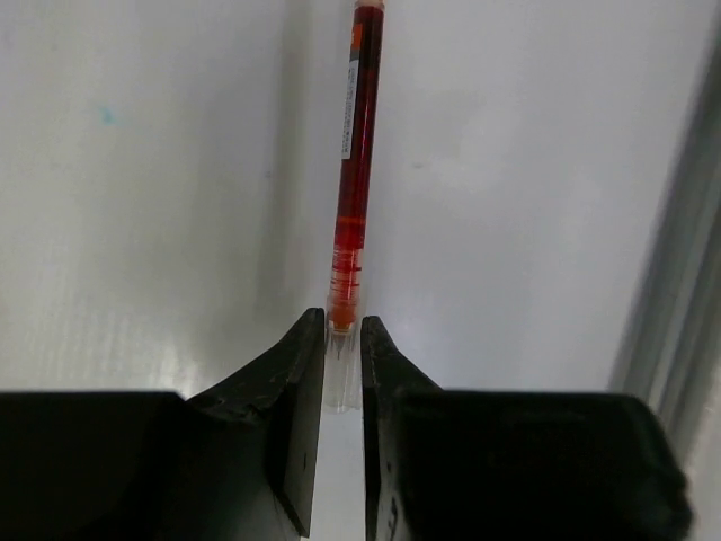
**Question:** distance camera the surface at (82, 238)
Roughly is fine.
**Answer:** That's 6 in.

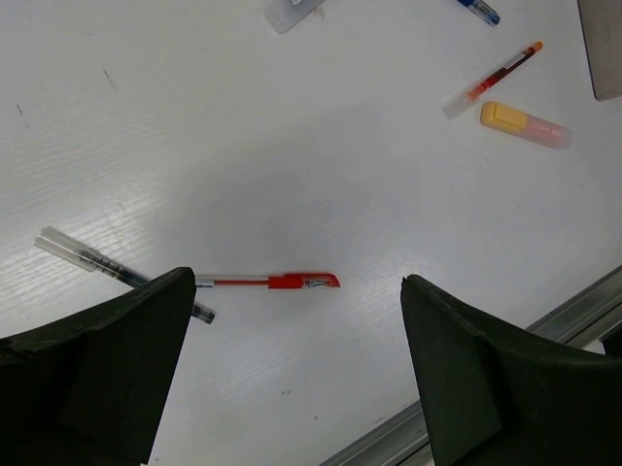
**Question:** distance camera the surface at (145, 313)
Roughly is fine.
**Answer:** That's 4 in.

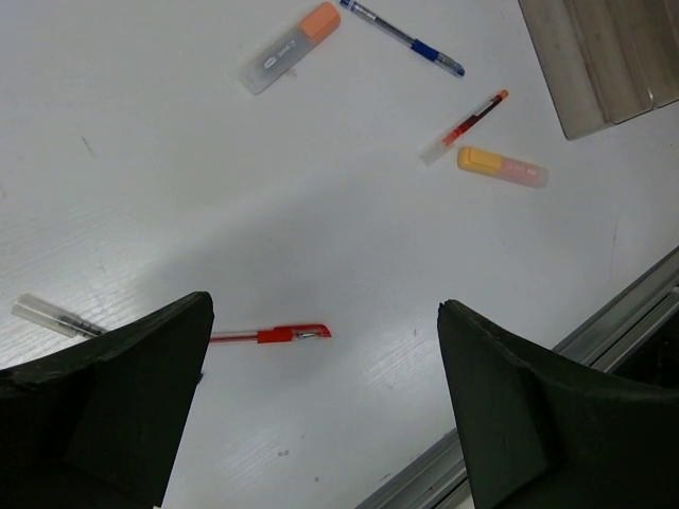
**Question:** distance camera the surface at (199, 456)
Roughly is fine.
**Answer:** That's 13 in.

